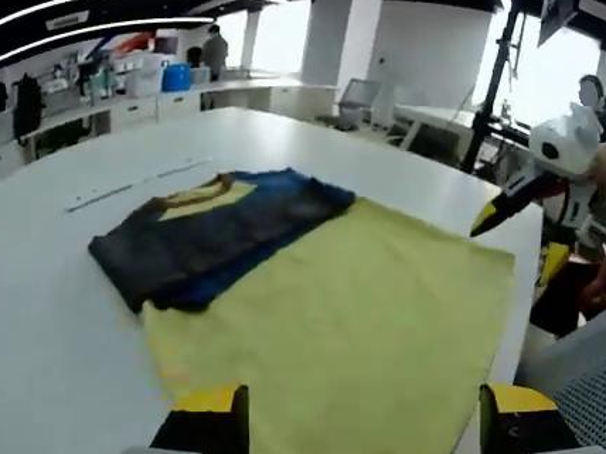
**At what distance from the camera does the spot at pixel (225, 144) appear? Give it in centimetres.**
Approx. 66.1 centimetres.

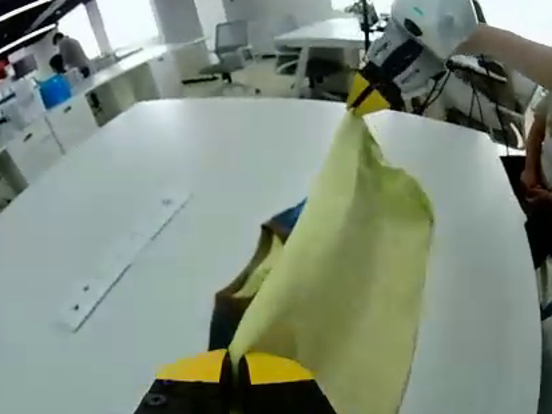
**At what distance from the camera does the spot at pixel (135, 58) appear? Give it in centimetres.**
Approx. 281.7 centimetres.

